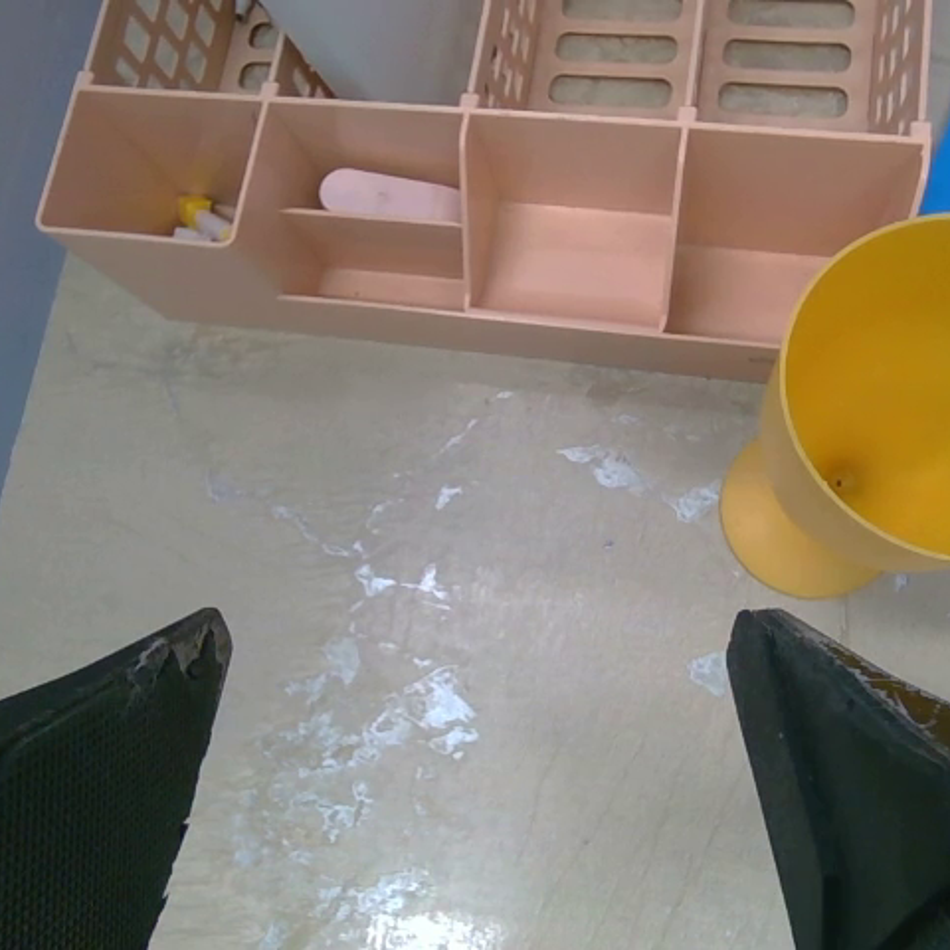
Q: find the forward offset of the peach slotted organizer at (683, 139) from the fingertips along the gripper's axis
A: 21 centimetres
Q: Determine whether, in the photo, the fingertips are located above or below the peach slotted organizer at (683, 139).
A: below
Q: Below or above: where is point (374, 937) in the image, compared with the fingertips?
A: below
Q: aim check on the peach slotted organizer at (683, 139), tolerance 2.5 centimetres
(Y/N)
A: N
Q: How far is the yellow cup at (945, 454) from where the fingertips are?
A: 18 centimetres
